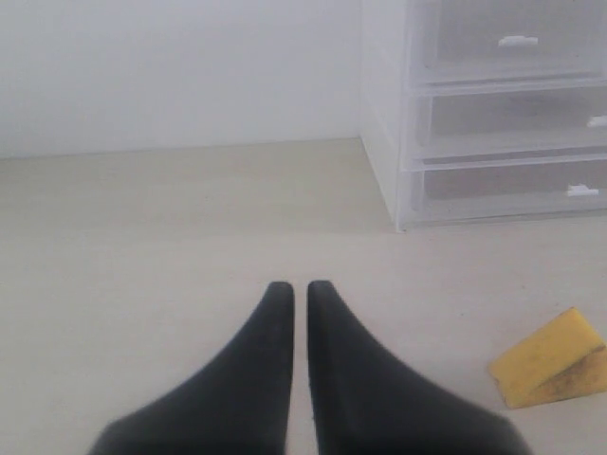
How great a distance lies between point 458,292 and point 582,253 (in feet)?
0.433

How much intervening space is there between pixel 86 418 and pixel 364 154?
45.2 cm

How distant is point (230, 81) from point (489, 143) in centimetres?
35.6

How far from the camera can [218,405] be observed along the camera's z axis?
61 mm

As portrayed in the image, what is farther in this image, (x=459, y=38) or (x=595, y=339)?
(x=459, y=38)

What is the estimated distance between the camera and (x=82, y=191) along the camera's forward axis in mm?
596

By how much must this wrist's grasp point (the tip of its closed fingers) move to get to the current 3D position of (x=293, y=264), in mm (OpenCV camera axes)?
(-9, 24, 323)

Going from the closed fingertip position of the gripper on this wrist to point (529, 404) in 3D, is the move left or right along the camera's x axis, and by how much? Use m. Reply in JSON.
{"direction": "right", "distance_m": 0.145}

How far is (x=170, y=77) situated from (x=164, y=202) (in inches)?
7.33

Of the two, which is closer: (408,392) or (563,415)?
(408,392)

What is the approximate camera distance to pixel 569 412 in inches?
11.71

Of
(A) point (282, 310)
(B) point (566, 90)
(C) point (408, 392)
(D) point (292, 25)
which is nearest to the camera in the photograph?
(C) point (408, 392)

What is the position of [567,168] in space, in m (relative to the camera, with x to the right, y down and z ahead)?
(0.254, -0.036, 0.450)

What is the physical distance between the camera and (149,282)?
0.433m

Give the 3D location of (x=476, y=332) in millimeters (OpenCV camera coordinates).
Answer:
(133, 96, 358)

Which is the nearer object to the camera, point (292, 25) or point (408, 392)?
point (408, 392)

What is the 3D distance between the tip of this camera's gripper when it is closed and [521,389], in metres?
0.248

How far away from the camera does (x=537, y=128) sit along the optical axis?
430 mm

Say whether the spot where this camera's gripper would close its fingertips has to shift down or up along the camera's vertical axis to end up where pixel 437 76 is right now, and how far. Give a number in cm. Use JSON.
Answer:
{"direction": "up", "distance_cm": 14.4}

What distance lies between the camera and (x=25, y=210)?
56.2 cm

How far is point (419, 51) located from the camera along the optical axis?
1.292ft

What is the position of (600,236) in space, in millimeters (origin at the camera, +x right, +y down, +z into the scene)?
(286, 29, 452)

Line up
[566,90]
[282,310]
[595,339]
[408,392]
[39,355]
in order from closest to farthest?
1. [408,392]
2. [282,310]
3. [595,339]
4. [39,355]
5. [566,90]

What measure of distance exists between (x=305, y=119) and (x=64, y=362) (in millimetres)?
438

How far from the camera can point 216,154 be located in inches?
26.29

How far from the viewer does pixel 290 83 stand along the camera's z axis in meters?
0.643

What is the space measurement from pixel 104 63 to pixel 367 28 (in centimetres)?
34.5
